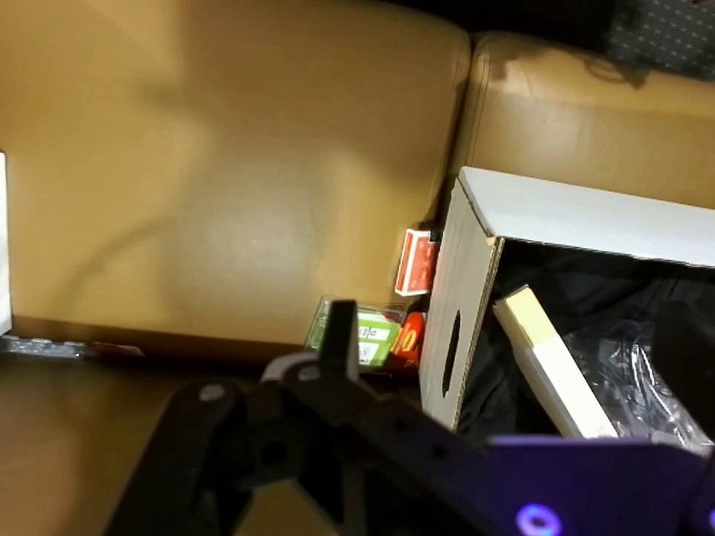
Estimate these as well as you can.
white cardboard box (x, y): [672, 225]
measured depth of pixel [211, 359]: 77 cm.
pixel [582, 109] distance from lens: 68 cm.
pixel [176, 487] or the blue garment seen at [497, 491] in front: Not in the image.
